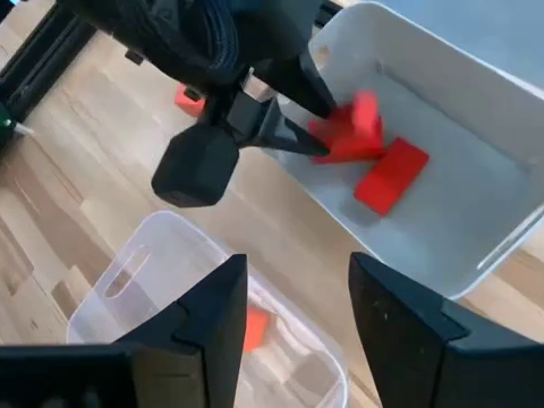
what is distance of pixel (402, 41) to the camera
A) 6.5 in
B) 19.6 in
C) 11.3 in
C)
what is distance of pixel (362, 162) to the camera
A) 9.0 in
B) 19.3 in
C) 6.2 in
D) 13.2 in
D)
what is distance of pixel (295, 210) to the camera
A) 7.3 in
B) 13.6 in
B)
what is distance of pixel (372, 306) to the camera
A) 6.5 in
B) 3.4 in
B)
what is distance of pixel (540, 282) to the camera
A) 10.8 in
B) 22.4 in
A)
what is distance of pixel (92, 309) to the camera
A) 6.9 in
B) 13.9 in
B)
